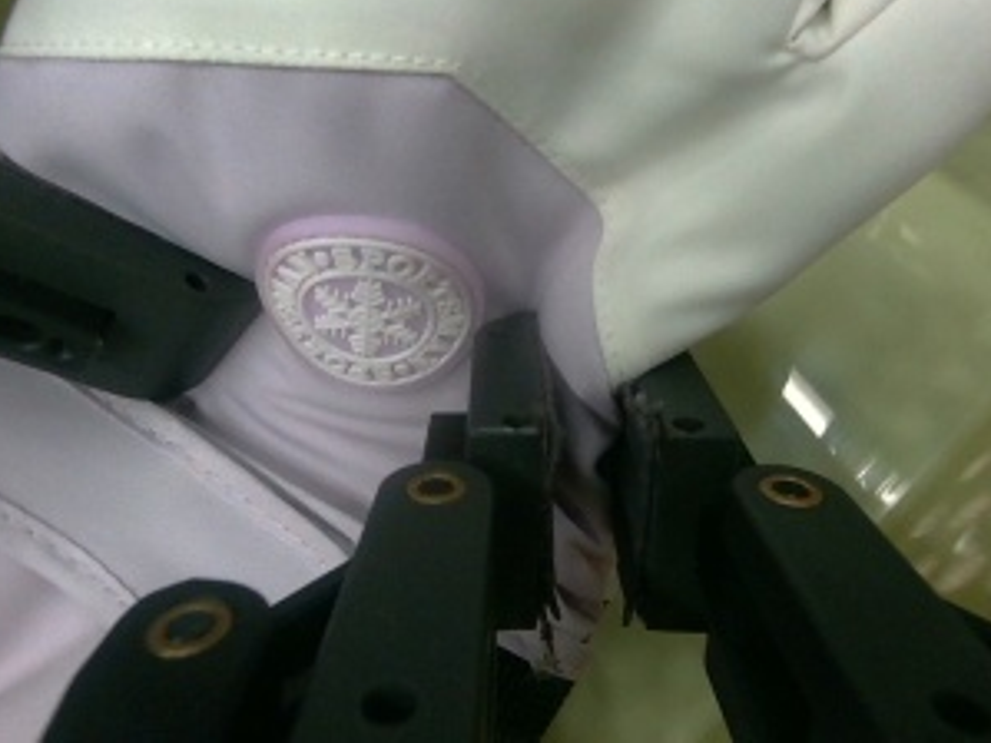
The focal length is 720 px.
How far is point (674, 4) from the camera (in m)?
0.072
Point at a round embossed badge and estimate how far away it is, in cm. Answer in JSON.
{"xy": [362, 280], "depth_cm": 8.7}
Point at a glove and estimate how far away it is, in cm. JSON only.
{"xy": [455, 137], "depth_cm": 8.0}
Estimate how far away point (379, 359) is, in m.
0.096
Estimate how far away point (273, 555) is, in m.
0.110
